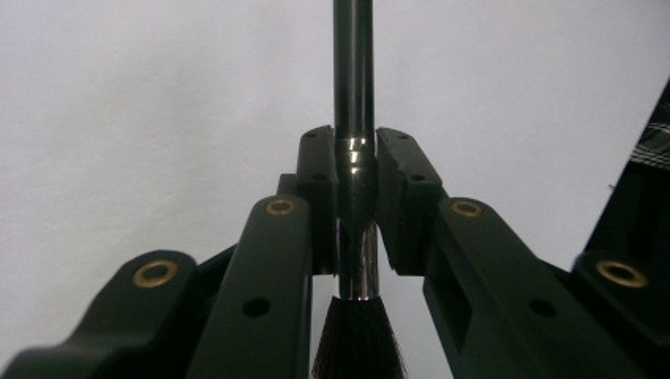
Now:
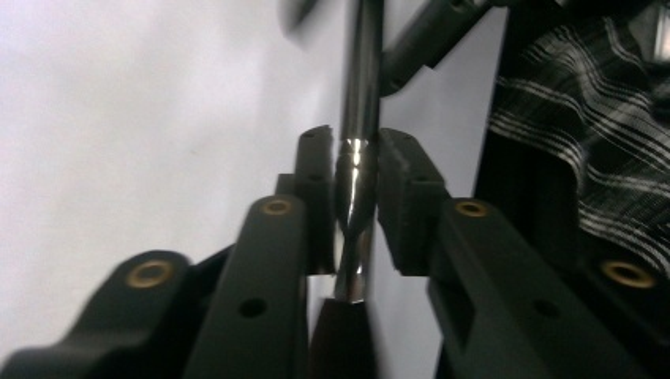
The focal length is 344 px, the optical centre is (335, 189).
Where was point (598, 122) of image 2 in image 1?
out of view
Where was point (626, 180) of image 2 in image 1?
out of view
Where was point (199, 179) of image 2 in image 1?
[429, 74]
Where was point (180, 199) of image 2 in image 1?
[413, 81]
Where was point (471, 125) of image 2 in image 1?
[633, 120]
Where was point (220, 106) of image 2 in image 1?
[455, 36]
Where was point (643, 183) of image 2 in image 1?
out of view
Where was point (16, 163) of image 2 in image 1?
[318, 18]
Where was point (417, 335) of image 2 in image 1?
[557, 249]
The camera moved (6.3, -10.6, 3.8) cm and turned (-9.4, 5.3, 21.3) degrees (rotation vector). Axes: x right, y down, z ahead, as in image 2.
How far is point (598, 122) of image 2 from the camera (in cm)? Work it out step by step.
Match in image 1: out of view, so can't triangulate
Depth by eye ≈ 21.6 cm
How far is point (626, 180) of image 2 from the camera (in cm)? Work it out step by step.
Match in image 1: out of view, so can't triangulate
Depth by eye ≈ 19.4 cm
